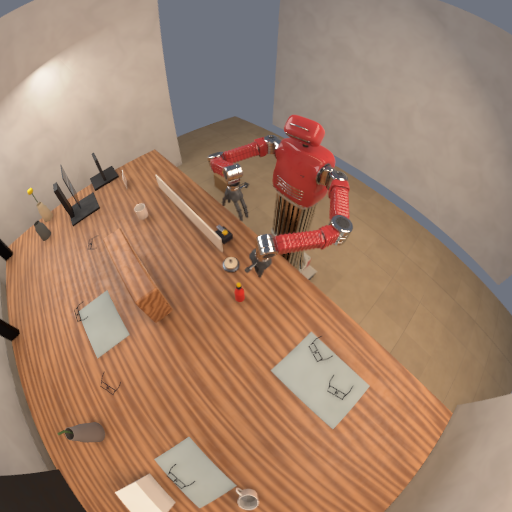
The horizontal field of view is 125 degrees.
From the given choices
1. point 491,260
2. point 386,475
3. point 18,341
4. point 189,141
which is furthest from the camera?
point 189,141

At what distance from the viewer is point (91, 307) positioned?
119.8 cm

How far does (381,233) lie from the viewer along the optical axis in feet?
8.955

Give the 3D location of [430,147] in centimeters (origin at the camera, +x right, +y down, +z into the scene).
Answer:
(237.0, -147.4, 232.9)

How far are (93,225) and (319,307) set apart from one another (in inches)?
70.92

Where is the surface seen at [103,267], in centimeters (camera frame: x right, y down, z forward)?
(-104.6, 7.9, 137.5)

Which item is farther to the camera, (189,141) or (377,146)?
(189,141)

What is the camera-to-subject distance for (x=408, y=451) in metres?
0.756

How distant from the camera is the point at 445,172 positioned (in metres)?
2.341

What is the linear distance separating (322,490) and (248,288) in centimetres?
119.5

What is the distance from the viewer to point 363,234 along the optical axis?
270.6 centimetres

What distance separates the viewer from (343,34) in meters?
2.110

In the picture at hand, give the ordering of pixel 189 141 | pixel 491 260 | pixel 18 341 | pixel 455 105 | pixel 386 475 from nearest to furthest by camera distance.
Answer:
pixel 386 475, pixel 18 341, pixel 455 105, pixel 491 260, pixel 189 141

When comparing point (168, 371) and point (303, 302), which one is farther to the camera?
point (303, 302)

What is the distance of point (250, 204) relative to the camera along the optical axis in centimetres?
293.4

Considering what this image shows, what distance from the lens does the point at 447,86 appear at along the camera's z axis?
1618mm

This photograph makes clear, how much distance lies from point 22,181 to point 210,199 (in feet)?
8.185

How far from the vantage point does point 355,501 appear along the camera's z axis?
628 mm

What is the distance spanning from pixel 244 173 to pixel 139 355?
2.882 metres

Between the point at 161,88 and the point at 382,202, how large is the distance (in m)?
3.486

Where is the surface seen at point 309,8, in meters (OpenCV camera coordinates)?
(0.816, -3.773, 2.069)

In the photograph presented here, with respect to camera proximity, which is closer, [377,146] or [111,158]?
[111,158]

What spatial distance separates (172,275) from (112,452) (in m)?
1.113
